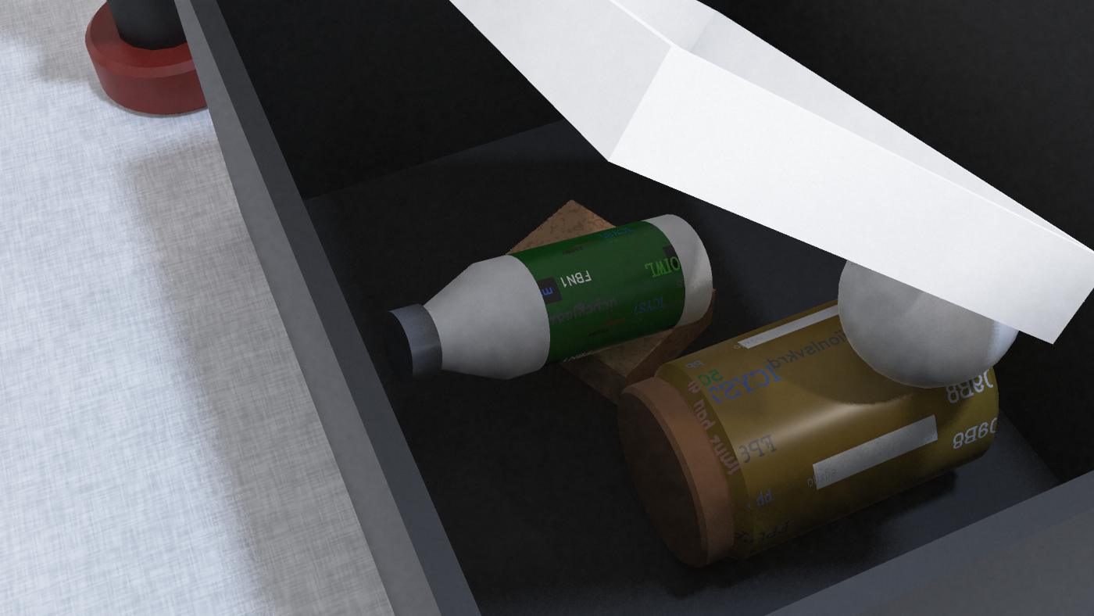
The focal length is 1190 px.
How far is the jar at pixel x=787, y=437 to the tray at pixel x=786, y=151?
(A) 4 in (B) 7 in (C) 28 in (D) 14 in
(B)
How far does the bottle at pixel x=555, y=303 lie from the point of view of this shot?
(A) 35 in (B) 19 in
(B)
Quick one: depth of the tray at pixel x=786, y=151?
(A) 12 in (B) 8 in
(A)
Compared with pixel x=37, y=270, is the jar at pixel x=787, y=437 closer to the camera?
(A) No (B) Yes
(B)
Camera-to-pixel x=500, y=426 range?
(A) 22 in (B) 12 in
(A)
